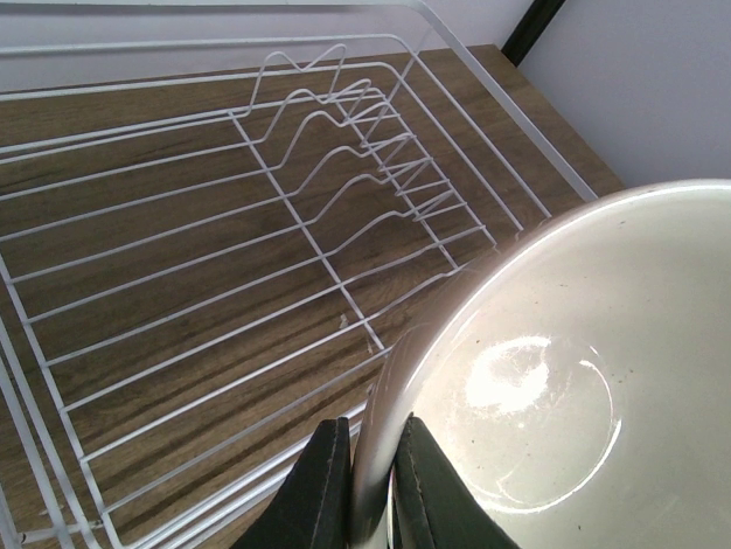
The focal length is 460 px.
Along the camera's viewing axis, pixel 25,169 is 323 mm out.
Of pixel 27,522 and pixel 658,53, the one in front from the camera's view is pixel 27,522.
The estimated depth of pixel 564,512 from the camera is 129 mm.
From the viewpoint of this photo, pixel 415,158 is 493 mm away.
The distance of pixel 173,265 from pixel 25,169 is about 124 mm.
